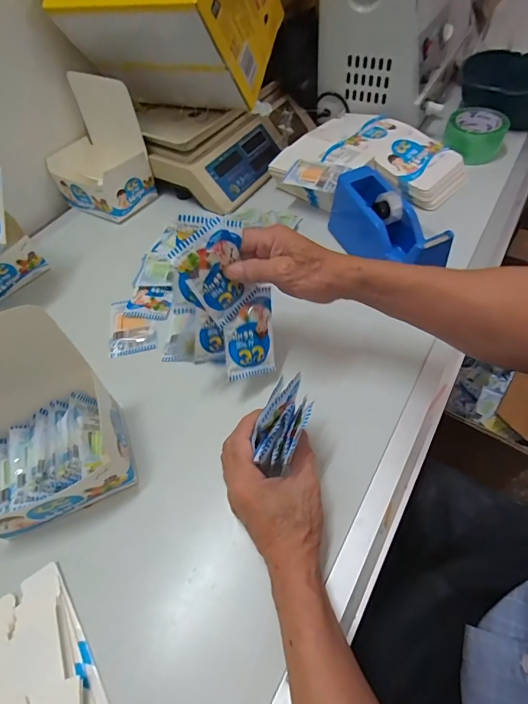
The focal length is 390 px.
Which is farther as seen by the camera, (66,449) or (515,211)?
(515,211)

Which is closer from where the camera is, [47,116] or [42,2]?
[42,2]

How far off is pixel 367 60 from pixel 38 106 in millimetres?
604

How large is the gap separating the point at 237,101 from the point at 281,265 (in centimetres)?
46.1

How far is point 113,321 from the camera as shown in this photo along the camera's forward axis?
560mm

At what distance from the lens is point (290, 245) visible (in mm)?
378

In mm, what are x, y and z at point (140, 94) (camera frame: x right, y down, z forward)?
(-244, -508, 768)

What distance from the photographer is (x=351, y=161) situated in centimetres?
65.6

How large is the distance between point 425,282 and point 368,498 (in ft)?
0.730

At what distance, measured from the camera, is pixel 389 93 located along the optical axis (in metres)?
0.754

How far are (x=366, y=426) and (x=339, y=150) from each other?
1.584ft

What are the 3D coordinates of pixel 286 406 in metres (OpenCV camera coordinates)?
(0.020, 0.050, 0.360)

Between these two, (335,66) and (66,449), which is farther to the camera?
(335,66)

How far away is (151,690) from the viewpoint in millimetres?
344

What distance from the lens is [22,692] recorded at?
1.044 feet

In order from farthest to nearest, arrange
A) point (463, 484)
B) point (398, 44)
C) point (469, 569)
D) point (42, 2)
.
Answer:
point (398, 44) → point (42, 2) → point (463, 484) → point (469, 569)

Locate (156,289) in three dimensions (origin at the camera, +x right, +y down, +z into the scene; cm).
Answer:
(-16.3, -9.4, 59.0)

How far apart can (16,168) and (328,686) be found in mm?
933

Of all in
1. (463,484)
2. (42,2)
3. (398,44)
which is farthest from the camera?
(398,44)

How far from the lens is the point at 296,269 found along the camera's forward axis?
1.223 feet

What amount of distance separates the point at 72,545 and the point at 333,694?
0.905 feet

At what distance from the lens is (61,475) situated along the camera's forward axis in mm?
379

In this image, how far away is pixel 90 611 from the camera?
36.4 cm
